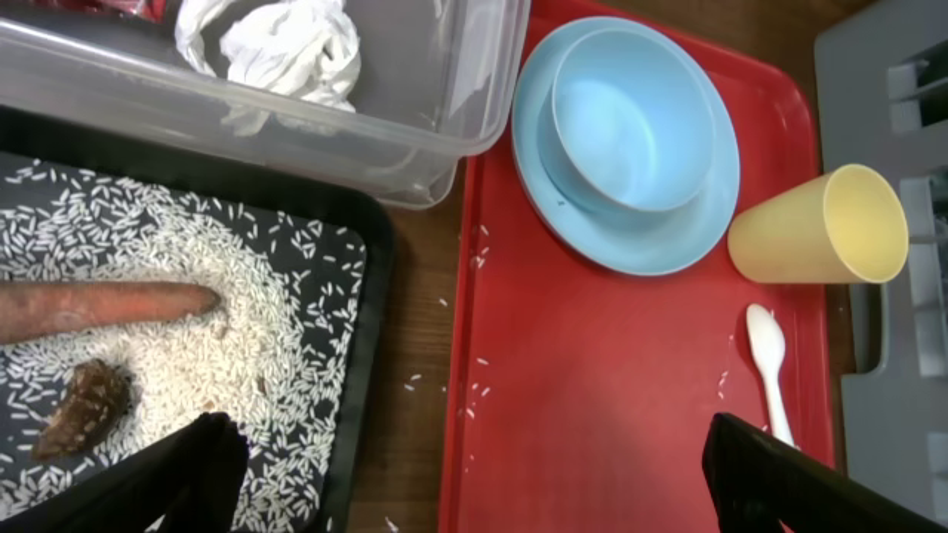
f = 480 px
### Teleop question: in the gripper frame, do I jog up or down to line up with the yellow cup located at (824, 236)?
Move down.

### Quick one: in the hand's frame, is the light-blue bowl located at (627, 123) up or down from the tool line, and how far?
I'd say 13 mm up.

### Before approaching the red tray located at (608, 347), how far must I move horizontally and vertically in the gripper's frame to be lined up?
Shift 89 mm right and 116 mm down.

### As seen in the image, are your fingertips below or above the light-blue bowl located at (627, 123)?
In the image, the fingertips are below the light-blue bowl located at (627, 123).

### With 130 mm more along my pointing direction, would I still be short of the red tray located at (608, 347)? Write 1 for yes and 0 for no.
1

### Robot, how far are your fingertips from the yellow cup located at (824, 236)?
About 291 mm.

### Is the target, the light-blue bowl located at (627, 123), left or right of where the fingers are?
For the light-blue bowl located at (627, 123), it's right.

